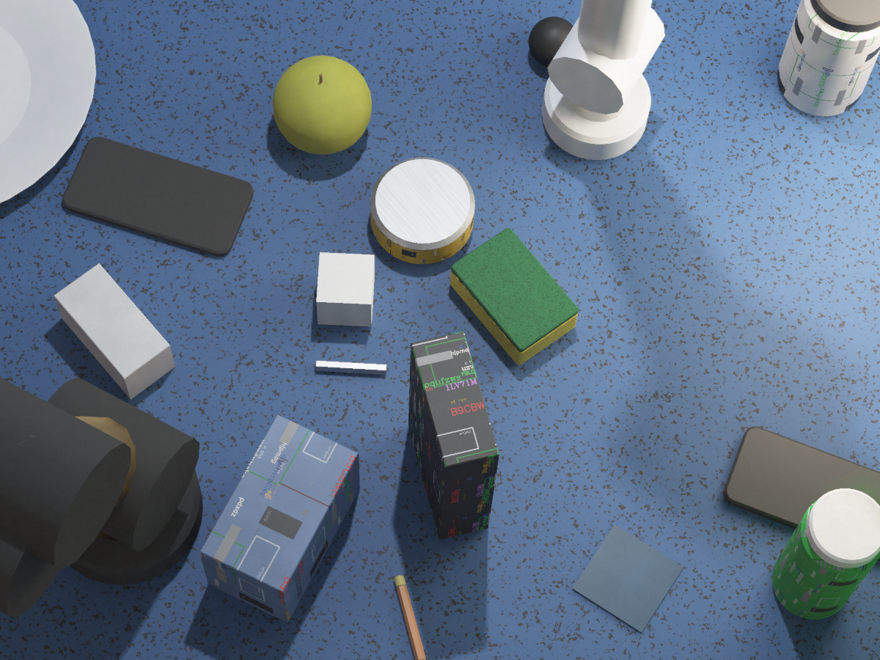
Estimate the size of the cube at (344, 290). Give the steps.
Actual size ≈ 5.8 cm
Edge pixels: (343, 325), (347, 254)
Size in pixels = √((347 − 343)² + (325 − 254)²) = 71 px
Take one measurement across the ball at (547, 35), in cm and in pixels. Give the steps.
Actual size ≈ 4.0 cm
Edge pixels: (533, 57), (559, 17)
Size in pixels = √((559 − 533)² + (57 − 17)²) = 48 px
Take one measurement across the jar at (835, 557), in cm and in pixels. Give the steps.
Actual size ≈ 5.9 cm
Edge pixels: (795, 528), (862, 578)
Size in pixels = √((862 − 795)² + (578 − 528)²) = 84 px
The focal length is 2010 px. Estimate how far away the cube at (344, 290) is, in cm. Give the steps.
Distance from the camera = focal length × actual size ÷ size in pixels = 2010 × 5.8 ÷ 71 = 164.2 cm
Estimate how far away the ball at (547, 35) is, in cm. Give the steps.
Distance from the camera = focal length × actual size ÷ size in pixels = 2010 × 4.0 ÷ 48 = 167.5 cm
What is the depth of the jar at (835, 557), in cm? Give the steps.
Distance from the camera = focal length × actual size ÷ size in pixels = 2010 × 5.9 ÷ 84 = 141.2 cm
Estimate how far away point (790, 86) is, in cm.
169.4
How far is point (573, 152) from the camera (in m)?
1.683
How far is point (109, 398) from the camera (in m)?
1.450
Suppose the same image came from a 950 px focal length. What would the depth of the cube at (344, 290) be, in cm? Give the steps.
Distance from the camera = focal length × actual size ÷ size in pixels = 950 × 5.8 ÷ 71 = 77.6 cm
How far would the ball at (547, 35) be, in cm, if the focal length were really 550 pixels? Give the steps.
Distance from the camera = focal length × actual size ÷ size in pixels = 550 × 4.0 ÷ 48 = 45.8 cm
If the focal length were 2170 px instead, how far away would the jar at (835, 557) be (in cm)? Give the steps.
Distance from the camera = focal length × actual size ÷ size in pixels = 2170 × 5.9 ÷ 84 = 152.4 cm
